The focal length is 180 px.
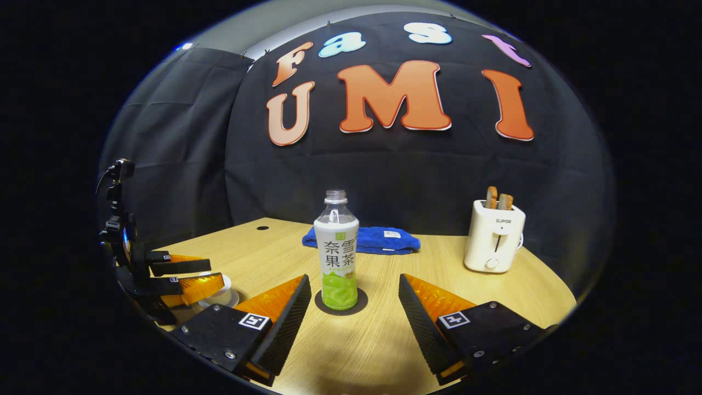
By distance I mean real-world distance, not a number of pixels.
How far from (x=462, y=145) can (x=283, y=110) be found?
0.710 metres

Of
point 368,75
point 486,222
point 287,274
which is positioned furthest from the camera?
point 368,75

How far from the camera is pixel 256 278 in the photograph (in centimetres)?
31.7

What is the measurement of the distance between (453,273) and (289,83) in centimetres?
100.2

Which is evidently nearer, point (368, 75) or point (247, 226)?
point (368, 75)

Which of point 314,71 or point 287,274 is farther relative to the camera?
point 314,71

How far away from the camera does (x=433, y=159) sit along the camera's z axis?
451mm

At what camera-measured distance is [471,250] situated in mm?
311

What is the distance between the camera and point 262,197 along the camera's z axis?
30.73 inches

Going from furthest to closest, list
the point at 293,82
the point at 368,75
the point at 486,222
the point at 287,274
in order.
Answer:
the point at 293,82 > the point at 368,75 > the point at 287,274 > the point at 486,222

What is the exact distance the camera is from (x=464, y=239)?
18.93 inches

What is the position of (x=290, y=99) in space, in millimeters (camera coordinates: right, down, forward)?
(-271, -511, 608)

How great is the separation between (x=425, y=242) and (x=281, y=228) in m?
0.540

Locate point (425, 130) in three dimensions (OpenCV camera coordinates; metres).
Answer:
(0.208, -0.233, 0.433)

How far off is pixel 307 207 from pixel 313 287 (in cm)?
42.5

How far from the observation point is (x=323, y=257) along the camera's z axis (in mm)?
225

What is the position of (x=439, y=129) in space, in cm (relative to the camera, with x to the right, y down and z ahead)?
(24.6, -23.2, 41.3)

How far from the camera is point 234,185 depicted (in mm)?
874

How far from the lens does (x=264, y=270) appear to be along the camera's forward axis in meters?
0.353

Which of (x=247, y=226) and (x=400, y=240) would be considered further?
(x=247, y=226)

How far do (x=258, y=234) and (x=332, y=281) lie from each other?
1.609 feet

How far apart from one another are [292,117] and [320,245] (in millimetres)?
642

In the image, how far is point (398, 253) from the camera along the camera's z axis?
1.453ft
